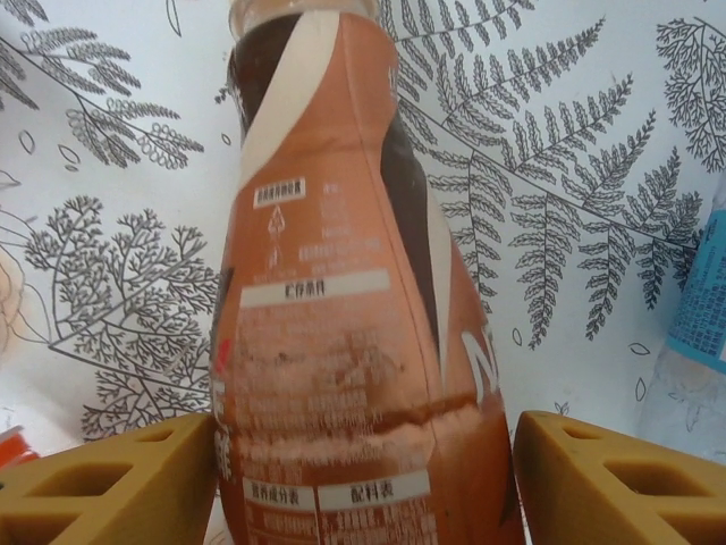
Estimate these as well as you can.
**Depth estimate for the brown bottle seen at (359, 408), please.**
6.6 centimetres.

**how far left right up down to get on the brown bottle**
Left 0.1 centimetres / up 2.4 centimetres.

